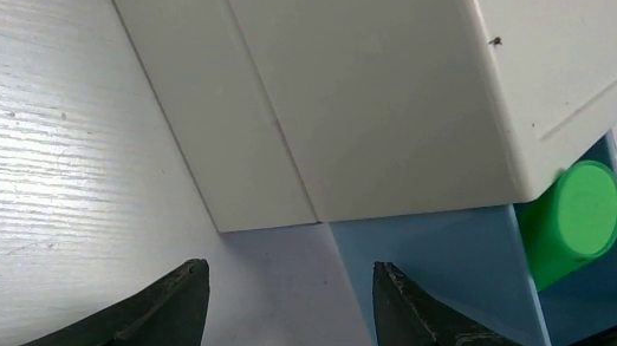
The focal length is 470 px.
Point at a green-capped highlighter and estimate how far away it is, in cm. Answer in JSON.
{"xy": [570, 226], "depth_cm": 10.6}
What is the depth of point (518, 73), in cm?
10.5
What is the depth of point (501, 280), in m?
0.122
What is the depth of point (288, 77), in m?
0.147
